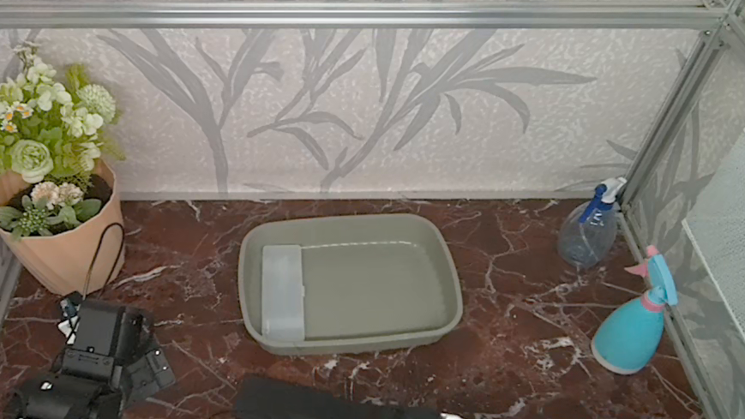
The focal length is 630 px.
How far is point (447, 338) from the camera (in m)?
1.02
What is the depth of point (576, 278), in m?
1.13
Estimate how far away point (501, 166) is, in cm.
123.5
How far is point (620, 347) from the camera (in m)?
0.97
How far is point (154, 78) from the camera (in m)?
1.07
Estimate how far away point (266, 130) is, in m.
1.16
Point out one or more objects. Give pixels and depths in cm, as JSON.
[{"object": "translucent white pencil case", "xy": [281, 291], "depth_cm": 106.6}, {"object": "clear blue spray bottle", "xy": [587, 239], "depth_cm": 114.9}]
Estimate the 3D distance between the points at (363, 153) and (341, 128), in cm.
7.4
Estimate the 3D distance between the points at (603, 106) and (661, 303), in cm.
41.4
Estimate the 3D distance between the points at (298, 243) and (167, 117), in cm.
32.8
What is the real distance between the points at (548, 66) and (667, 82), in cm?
21.7
